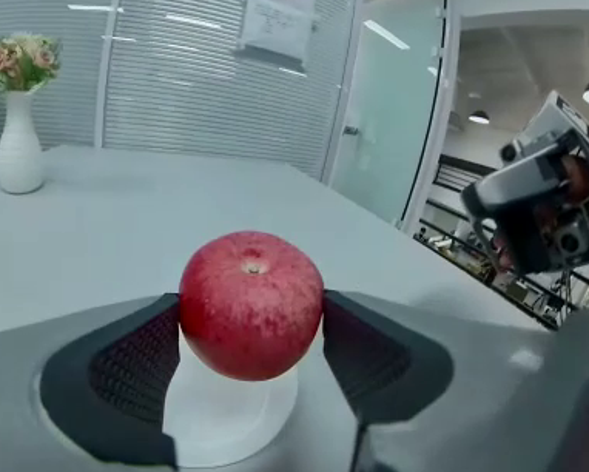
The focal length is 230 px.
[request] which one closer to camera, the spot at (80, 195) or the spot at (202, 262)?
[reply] the spot at (202, 262)
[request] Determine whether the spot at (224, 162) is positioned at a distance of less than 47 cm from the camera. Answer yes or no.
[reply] no
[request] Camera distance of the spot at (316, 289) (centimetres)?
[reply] 10.0 cm
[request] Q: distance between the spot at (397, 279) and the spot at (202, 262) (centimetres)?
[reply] 33.9 cm
